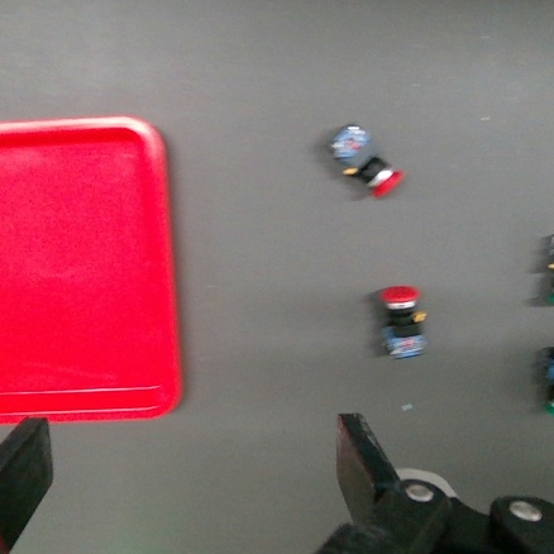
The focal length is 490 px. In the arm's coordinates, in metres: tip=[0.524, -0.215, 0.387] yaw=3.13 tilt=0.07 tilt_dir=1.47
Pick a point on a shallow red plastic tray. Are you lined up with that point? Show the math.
Shallow red plastic tray: pixel (41, 218)
Going straight down, the gripper lands at: (219, 263)
Offset right in the picture ≈ -0.194 m
Offset up in the picture ≈ 0.055 m
Picture right, in the arm's axes = (cos(yaw), sin(yaw)) = (cos(3.13), sin(3.13)) = (-1.000, 0.012)
Picture up, in the arm's axes = (-sin(yaw), cos(yaw)) = (-0.012, -1.000)
Move = offset right × picture right + offset up × picture up = -0.194 × (-1.000, 0.012) + 0.055 × (-0.012, -1.000) = (0.193, -0.057) m
Goal = tip + move = (0.524, -0.215) + (0.193, -0.057) = (0.717, -0.272) m
Length of the move = √(0.193² + (-0.057)²) = 0.201 m
Lined up (within 0.02 m)? 0.201 ≥ 0.02, so no
